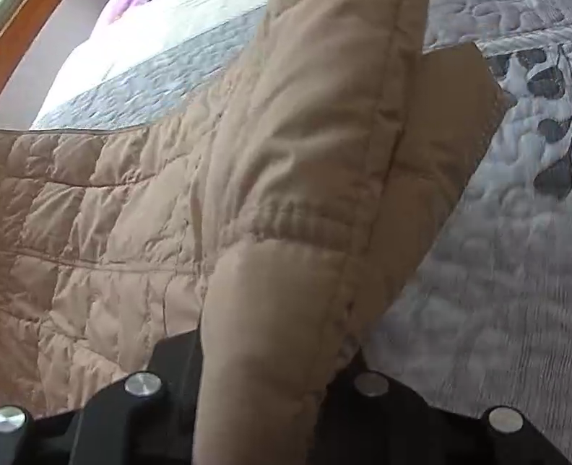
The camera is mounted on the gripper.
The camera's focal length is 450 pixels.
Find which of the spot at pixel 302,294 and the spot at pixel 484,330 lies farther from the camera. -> the spot at pixel 484,330
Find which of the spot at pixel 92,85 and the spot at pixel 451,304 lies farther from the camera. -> the spot at pixel 92,85
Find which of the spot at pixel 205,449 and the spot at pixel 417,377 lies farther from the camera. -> the spot at pixel 417,377
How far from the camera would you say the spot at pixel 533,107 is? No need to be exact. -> 23 centimetres
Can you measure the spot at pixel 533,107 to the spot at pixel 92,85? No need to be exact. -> 66 centimetres
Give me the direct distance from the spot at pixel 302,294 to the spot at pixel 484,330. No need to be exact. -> 16 centimetres
